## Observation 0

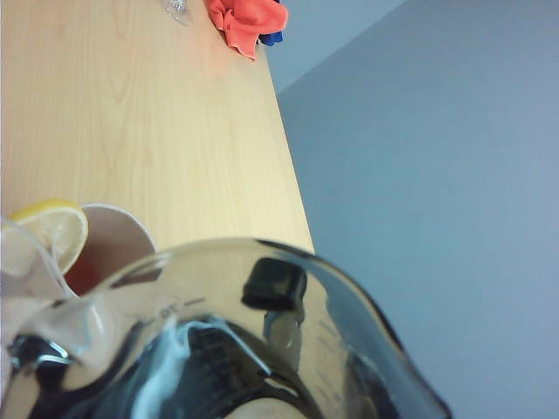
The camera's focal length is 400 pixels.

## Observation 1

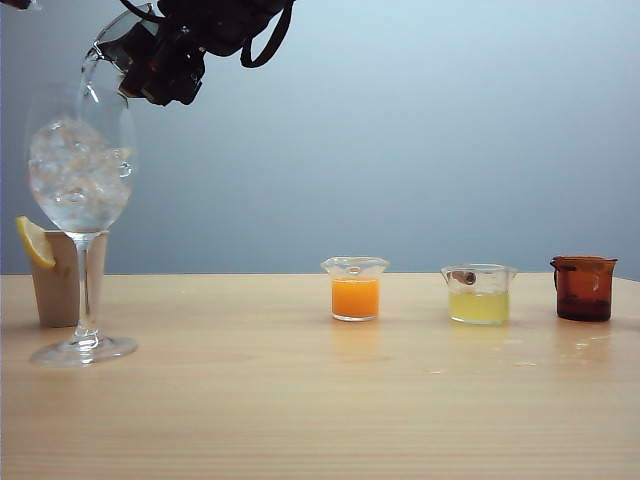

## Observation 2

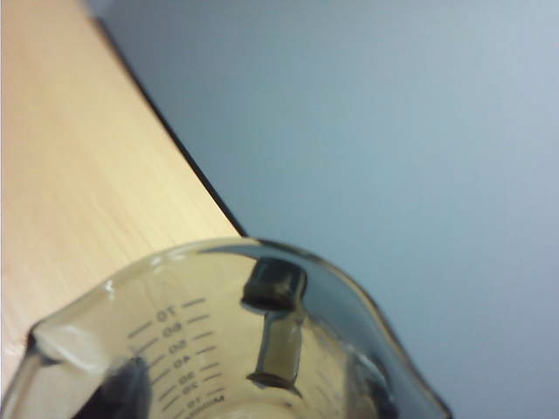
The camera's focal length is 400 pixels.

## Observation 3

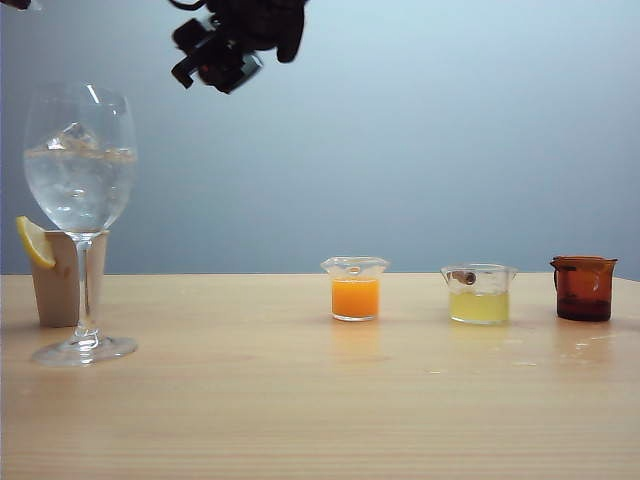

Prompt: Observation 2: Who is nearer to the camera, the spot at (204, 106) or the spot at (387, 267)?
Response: The spot at (387, 267)

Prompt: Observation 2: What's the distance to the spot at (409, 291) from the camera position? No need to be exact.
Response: 0.5 metres

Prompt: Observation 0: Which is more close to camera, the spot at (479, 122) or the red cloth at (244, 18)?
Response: The red cloth at (244, 18)

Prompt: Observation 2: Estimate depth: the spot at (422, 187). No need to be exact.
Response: 0.5 metres

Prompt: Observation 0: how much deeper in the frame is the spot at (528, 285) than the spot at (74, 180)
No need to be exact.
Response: 0.9 metres

